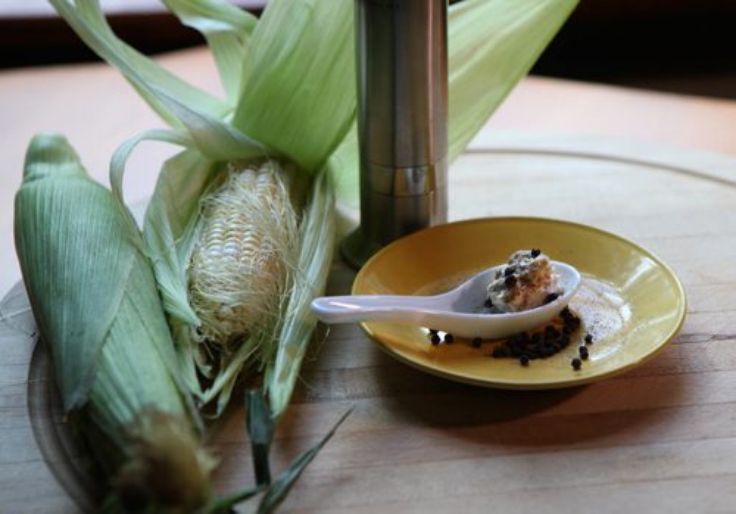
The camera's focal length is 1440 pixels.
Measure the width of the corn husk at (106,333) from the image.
~5.6 centimeters.
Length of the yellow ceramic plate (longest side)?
~17.6 centimeters.
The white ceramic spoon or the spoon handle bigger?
The white ceramic spoon.
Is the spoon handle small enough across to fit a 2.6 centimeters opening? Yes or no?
Yes.
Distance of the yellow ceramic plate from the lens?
~76.6 centimeters.
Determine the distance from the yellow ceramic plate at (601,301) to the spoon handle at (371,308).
~13.3 centimeters.
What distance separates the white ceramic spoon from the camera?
~74.7 centimeters.
